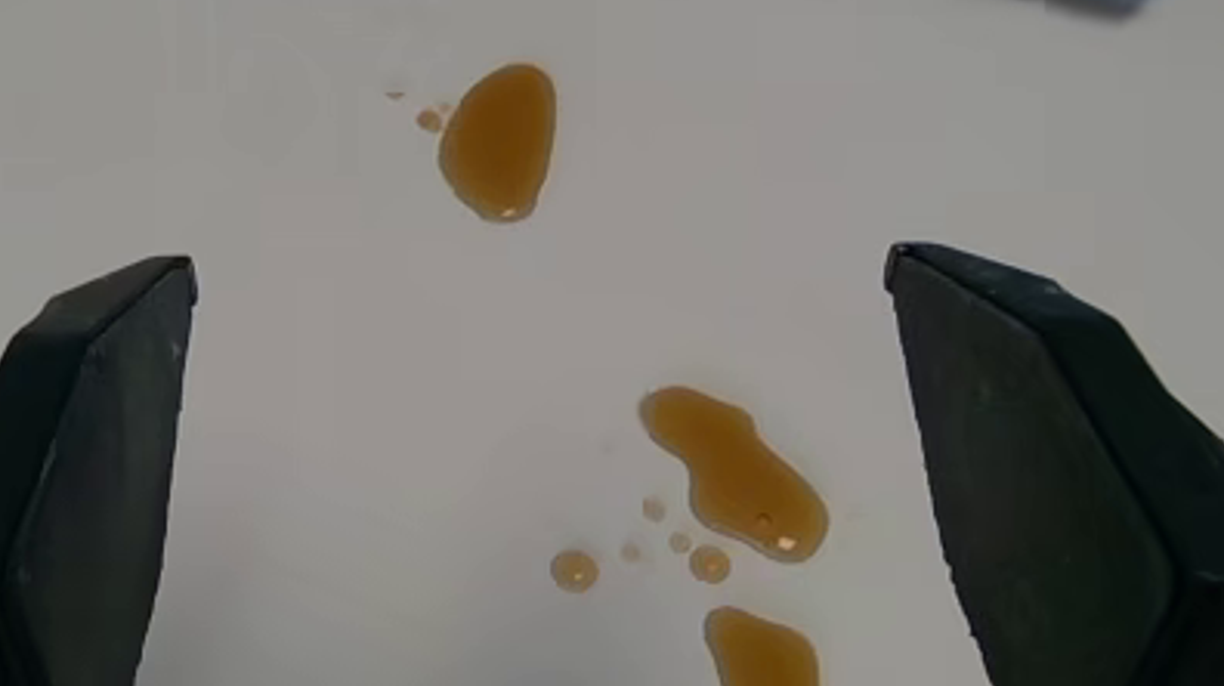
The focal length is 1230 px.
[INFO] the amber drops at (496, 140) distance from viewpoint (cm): 33.3
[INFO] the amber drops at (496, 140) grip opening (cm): 3.0
